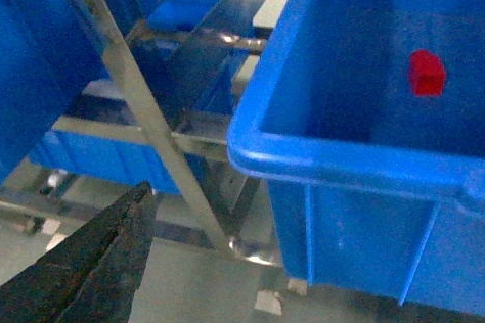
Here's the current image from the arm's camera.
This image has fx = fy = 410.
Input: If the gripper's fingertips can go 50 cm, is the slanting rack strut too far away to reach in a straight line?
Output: no
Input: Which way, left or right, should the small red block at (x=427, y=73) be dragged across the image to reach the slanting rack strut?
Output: left
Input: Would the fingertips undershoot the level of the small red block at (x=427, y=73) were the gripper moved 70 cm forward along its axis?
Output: no
